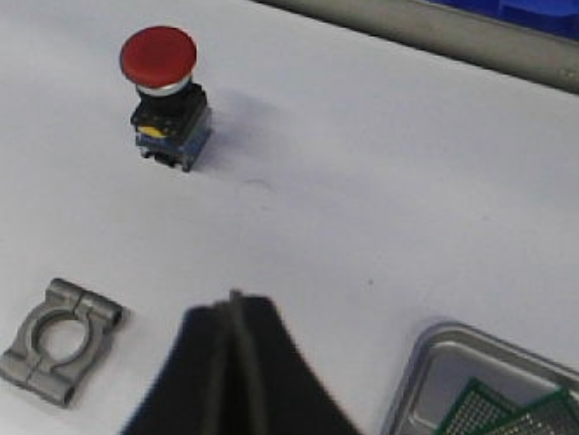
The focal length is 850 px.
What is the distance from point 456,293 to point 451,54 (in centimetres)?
14.6

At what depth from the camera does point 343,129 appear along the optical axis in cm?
46.1

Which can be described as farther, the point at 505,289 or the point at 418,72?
the point at 418,72

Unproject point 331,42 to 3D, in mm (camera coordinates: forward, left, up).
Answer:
(492, -25, 102)

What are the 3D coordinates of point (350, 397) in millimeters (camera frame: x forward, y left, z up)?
(388, -26, -78)

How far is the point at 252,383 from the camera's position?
0.303 ft

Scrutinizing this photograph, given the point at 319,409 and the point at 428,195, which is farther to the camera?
the point at 428,195

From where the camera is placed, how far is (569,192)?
17.15 inches

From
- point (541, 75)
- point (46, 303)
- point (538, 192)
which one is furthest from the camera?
point (541, 75)

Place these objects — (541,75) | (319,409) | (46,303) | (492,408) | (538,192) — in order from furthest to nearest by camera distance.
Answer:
(541,75)
(538,192)
(46,303)
(492,408)
(319,409)

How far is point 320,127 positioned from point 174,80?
0.099 metres

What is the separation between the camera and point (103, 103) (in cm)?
47.6

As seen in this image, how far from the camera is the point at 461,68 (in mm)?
478

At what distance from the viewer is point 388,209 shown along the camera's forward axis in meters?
0.435

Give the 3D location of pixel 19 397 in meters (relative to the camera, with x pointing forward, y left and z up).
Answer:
(0.392, 0.123, -0.082)

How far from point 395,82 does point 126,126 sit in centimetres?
15.3

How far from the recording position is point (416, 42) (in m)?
0.486

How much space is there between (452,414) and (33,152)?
10.03 inches

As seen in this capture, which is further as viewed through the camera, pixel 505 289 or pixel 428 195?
pixel 428 195

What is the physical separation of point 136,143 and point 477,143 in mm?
179

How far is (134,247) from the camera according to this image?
16.91 inches

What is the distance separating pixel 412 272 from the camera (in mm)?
418
